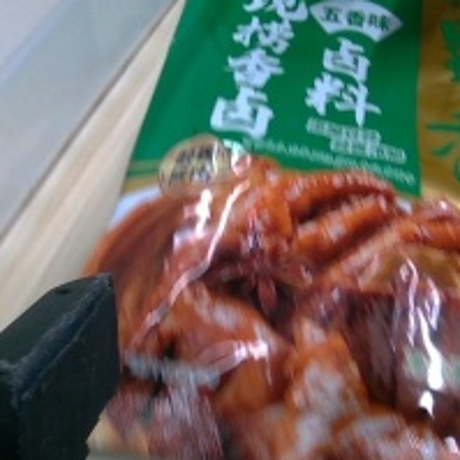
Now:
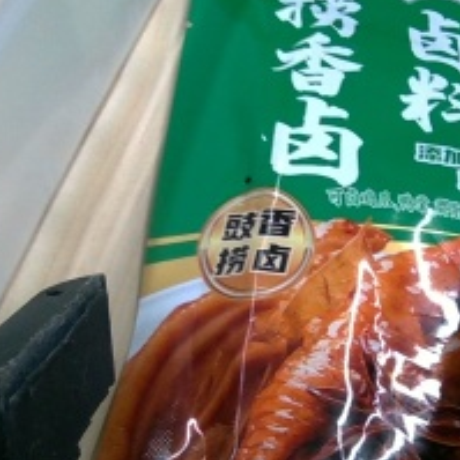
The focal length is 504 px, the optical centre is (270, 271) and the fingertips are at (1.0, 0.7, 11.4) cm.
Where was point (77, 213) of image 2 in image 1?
[87, 148]
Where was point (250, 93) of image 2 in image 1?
[206, 82]
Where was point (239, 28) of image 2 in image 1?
[207, 44]
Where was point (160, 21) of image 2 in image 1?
[158, 37]
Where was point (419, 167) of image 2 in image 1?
[307, 132]
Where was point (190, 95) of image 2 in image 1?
[168, 81]
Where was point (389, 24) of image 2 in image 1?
[311, 46]
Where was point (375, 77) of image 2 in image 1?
[292, 78]
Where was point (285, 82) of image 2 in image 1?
[229, 76]
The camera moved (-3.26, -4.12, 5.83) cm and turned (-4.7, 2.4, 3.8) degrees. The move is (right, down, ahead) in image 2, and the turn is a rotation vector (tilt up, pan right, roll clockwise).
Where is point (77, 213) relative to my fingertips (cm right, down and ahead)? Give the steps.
In image 1: (87, 148)
Lens distortion: small
Corrected for the turn = (87, 148) rotated by (4.7, -2.4, -3.8) degrees = (49, 114)
Shift in y = 114 - 213 = -99 px
Pixels from centre = 114 - 271 = -157 px
Depth = (focal length * move down - pixels from centre * move ahead) / shift = (504 * (-4.12) - (-157) * 5.83) / (-99) = (-2076.48 - (-915.31)) / (-99) = -1161.17 / (-99) = 11.7 cm
Right of the camera = (x - centre x) * depth / focal length = (77 - 270) * 11.7 / 504 = -4.5 cm
Down from the camera = (y - centre y) * depth / focal length = (213 - 271) * 11.7 / 504 = -1.3 cm
Offset = (right, down, depth) - fingertips = (-4.5, -1.3, 11.7) - (1.0, 0.7, 11.4) = (-5.5, -2.0, 0.3) cm
Would closing now pinch that exact spot? no
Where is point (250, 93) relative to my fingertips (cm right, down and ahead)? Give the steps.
In image 1: (206, 82)
Lens distortion: small
Corrected for the turn = (206, 82) rotated by (4.7, -2.4, -3.8) degrees = (167, 37)
Shift in x = 167 - 250 = -83 px
Pixels from centre = 167 - 270 = -103 px
Depth = (focal length * move right - pixels from centre * move ahead) / shift = (504 * (-3.26) - (-103) * 5.83) / (-83) = (-1643.04 - (-600.49)) / (-83) = -1042.55 / (-83) = 12.6 cm
Right of the camera = (x - centre x) * depth / focal length = (250 - 270) * 12.6 / 504 = -0.5 cm
Down from the camera = (y - centre y) * depth / focal length = (93 - 271) * 12.6 / 504 = -4.4 cm
Offset = (right, down, depth) - fingertips = (-0.5, -4.4, 12.6) - (1.0, 0.7, 11.4) = (-1.5, -5.1, 1.2) cm
Would closing now pinch that exact spot? no
